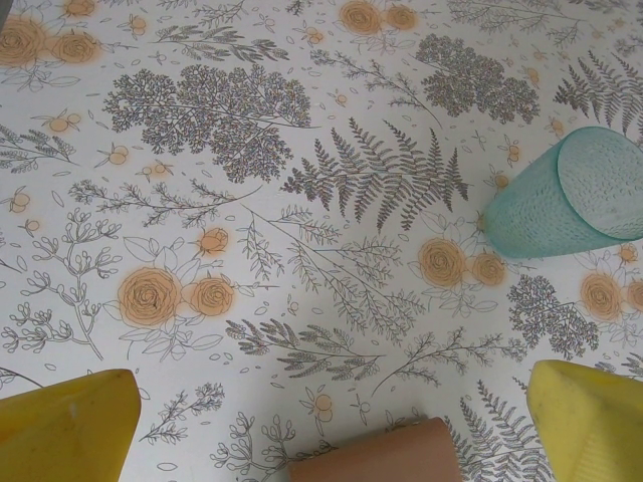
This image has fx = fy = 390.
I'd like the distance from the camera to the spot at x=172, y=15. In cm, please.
About 32.3 cm from the camera.
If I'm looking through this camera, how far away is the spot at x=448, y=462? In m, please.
The spot at x=448, y=462 sits about 0.245 m away.
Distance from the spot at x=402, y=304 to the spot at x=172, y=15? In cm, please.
My estimate is 30.2 cm.
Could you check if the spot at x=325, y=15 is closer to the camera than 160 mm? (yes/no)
No.
